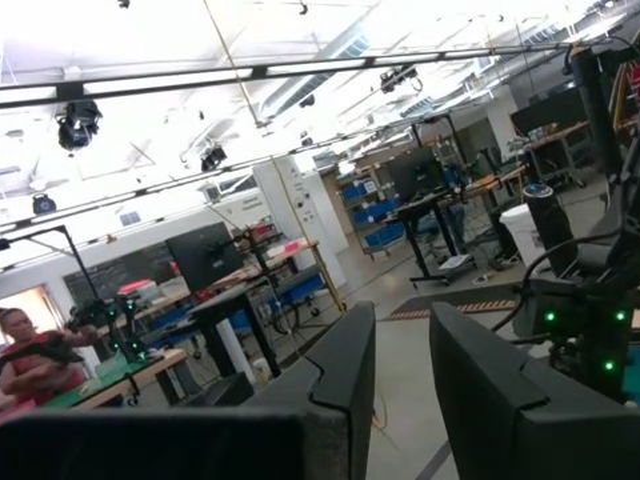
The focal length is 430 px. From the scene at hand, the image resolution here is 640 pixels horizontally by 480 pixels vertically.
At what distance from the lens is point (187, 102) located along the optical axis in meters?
4.712

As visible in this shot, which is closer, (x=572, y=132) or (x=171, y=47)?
(x=171, y=47)

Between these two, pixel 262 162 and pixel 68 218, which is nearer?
pixel 68 218

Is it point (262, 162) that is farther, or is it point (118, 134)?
point (262, 162)

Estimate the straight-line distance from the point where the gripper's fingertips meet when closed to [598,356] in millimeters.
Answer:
469

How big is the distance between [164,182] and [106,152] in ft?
2.199

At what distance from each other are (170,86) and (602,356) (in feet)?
9.928

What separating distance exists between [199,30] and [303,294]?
2596mm

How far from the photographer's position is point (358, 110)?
553.3cm

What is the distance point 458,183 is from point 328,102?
1917mm

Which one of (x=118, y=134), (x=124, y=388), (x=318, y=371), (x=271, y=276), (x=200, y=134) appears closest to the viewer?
(x=318, y=371)

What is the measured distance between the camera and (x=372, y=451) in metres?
2.280

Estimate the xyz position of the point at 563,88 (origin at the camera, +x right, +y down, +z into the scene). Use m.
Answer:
(2.988, -1.861, 5.006)

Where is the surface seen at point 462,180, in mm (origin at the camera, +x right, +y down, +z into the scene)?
(1713, -713, 5044)

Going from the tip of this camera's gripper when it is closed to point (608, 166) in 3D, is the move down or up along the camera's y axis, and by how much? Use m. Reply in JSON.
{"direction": "up", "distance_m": 0.205}

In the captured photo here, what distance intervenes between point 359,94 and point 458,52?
128.4cm

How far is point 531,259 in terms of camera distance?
12.140 feet

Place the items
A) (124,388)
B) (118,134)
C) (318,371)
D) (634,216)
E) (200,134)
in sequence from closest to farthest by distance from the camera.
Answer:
(318,371) < (634,216) < (124,388) < (118,134) < (200,134)

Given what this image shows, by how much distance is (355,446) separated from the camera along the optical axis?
2.65 inches

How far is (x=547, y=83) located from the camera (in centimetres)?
510.5

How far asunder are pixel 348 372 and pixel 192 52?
4.220 m

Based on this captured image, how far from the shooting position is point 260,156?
18.277ft

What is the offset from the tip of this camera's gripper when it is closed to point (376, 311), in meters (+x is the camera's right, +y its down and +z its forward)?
(0.607, 0.756, 4.554)

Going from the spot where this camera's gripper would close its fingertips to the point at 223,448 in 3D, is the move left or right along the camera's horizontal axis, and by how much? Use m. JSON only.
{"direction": "left", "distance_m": 0.029}

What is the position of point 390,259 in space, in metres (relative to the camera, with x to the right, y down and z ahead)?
(1.069, 0.291, 6.432)

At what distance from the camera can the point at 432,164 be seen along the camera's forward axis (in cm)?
475.3

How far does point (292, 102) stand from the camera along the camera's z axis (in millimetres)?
5304
